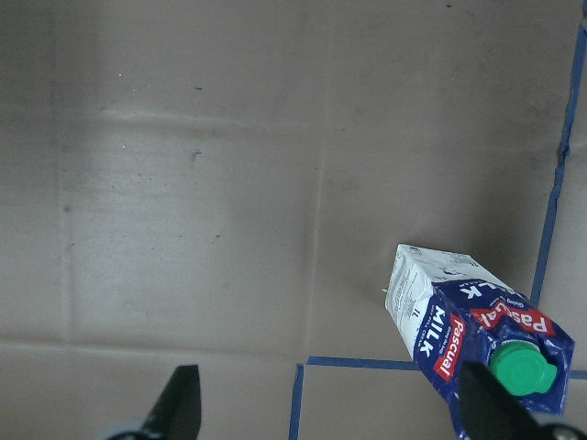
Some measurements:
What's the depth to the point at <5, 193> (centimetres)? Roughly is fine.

Around 41 centimetres.

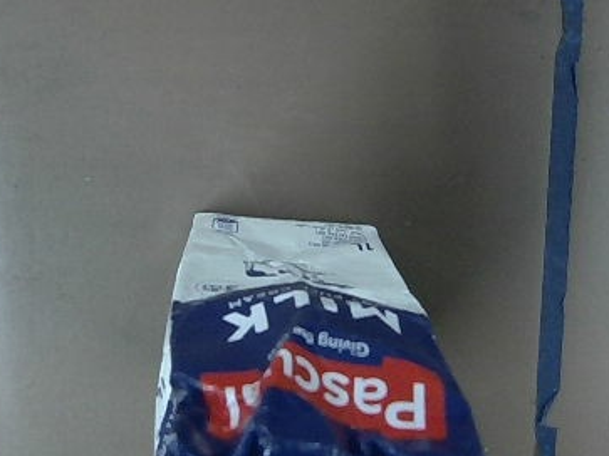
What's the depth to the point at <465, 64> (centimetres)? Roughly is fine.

Around 31 centimetres.

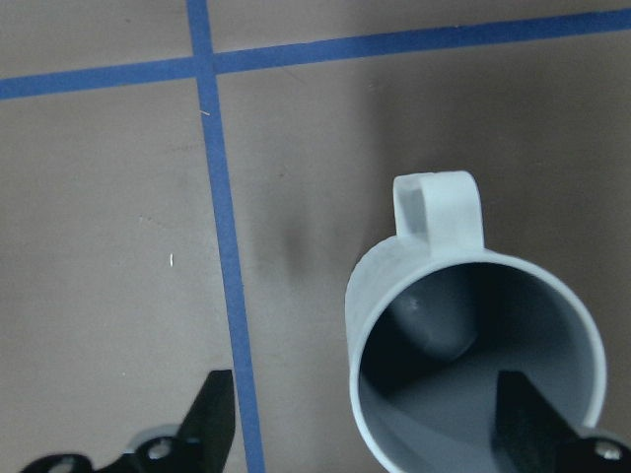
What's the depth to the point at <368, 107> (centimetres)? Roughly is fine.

Around 23 centimetres.

